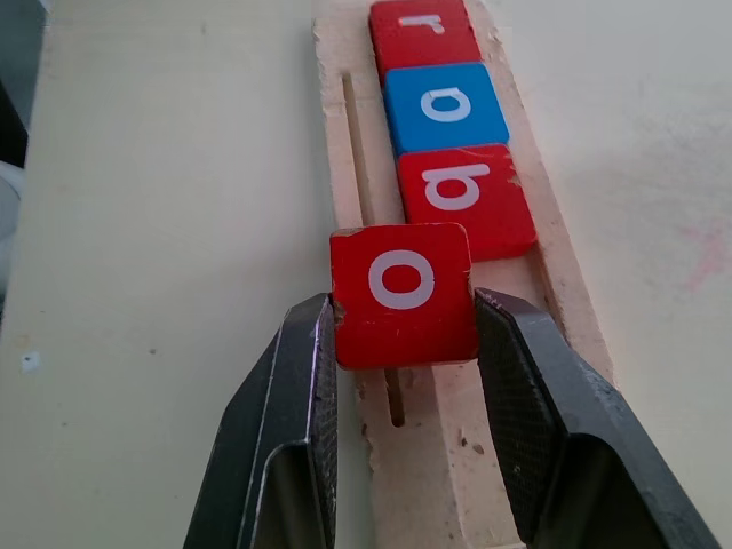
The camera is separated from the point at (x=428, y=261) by 9.7 cm.
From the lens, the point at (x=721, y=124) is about 14.2 cm away.
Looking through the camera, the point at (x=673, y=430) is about 10.6 cm away.
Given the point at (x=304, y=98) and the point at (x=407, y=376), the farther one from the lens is the point at (x=304, y=98).
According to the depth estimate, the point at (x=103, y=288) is 12.1 cm from the camera.
